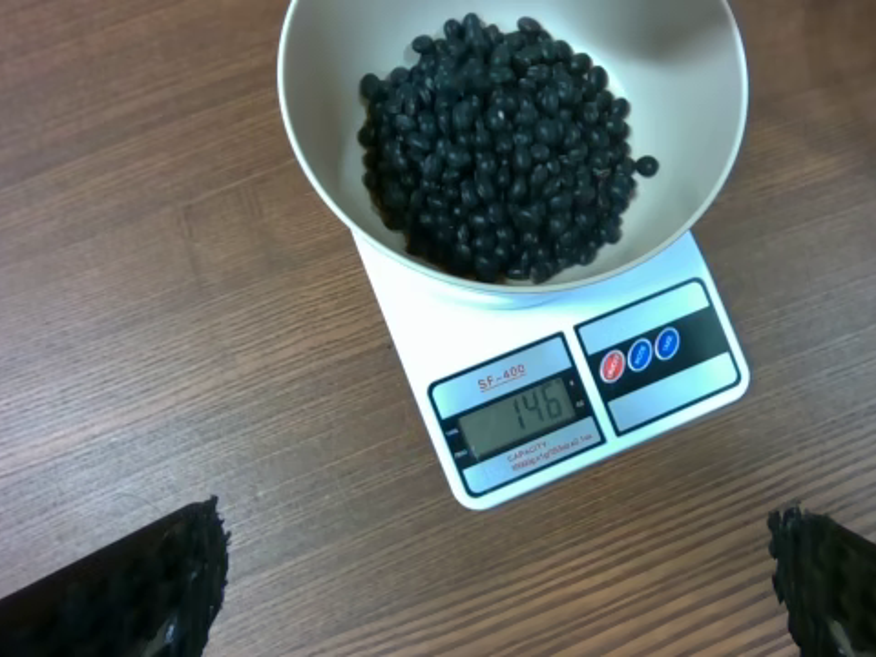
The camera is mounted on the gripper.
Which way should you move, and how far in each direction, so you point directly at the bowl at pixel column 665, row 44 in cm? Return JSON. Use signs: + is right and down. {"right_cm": 6.4, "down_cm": -7.1}
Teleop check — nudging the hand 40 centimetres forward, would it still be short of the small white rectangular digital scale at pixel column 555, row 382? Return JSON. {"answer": false}
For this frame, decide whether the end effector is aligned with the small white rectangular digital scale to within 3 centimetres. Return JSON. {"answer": false}
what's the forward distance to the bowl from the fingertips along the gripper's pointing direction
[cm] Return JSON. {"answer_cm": 20.9}
